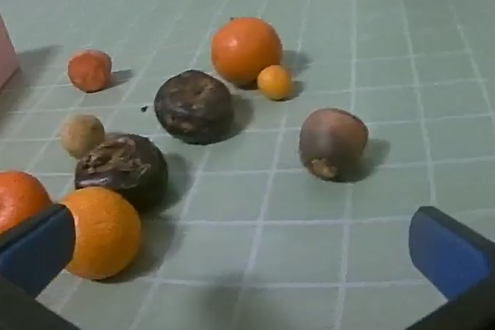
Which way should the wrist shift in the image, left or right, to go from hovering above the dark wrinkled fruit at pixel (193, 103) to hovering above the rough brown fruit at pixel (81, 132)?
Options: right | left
left
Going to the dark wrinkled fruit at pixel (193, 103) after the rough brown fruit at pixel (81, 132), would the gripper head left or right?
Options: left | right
right
